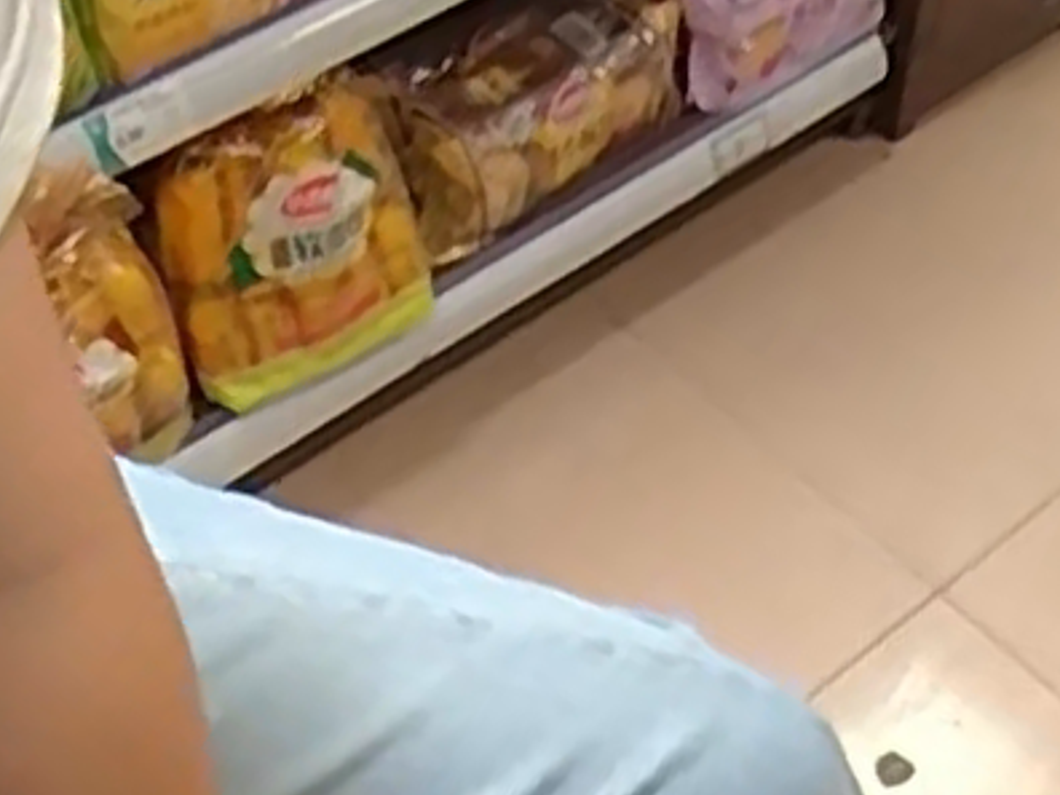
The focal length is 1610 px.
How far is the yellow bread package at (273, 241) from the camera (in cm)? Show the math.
Endpoints: (170, 299), (407, 188)
Actual size ≈ 18.2 cm
Apparent size = sqrt((407 - 170)^2 + (299 - 188)^2) = 262 px
Distance = focal length * actual size / apparent size = 1610 * 18.2 / 262 = 111.8 cm
